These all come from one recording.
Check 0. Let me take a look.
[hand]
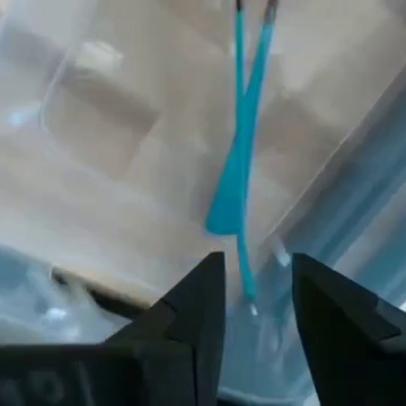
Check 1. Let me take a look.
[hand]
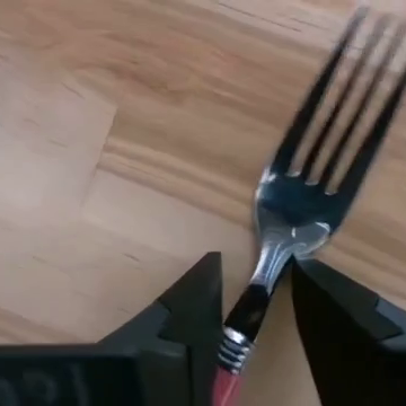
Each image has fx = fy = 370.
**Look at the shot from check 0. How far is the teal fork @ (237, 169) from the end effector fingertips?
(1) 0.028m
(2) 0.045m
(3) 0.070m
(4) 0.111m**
(3) 0.070m

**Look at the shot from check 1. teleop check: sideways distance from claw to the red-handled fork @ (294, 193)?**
right: 0.009m

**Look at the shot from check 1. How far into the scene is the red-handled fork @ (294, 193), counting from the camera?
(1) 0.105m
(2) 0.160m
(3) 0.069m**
(1) 0.105m

